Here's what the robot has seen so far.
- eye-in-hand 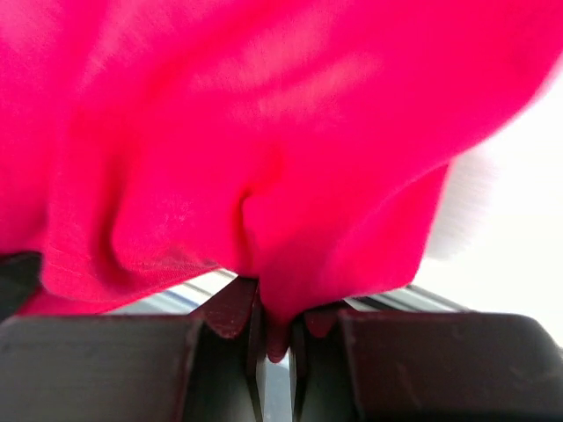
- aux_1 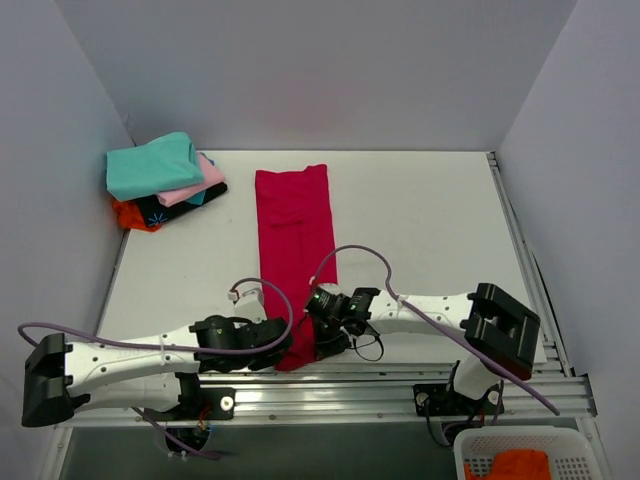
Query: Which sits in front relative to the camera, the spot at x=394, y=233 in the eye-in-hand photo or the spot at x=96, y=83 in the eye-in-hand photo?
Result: spot at x=394, y=233 in the eye-in-hand photo
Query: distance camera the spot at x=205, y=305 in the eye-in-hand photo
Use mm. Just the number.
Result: 87
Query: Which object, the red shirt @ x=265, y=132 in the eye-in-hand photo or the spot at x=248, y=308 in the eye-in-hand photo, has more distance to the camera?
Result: red shirt @ x=265, y=132 in the eye-in-hand photo
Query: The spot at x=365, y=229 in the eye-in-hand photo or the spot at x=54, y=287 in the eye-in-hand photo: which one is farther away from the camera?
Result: spot at x=54, y=287 in the eye-in-hand photo
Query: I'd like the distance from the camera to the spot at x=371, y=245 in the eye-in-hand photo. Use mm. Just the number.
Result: 99
